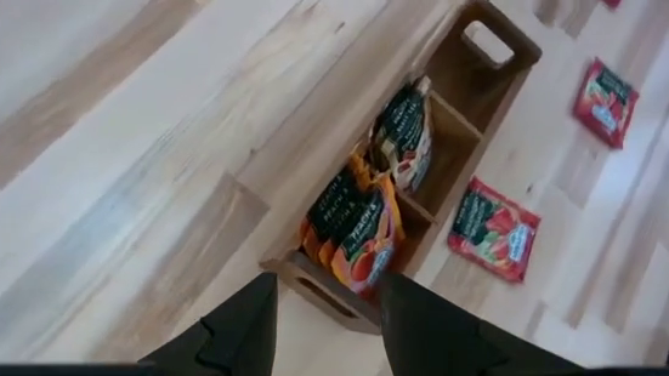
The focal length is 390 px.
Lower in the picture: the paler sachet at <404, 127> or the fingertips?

the fingertips

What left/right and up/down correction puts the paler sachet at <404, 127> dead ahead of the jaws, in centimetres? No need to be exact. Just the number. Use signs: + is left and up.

-6, 3

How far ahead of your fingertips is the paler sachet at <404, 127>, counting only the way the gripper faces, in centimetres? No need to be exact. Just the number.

15

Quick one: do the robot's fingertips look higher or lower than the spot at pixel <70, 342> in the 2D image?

higher

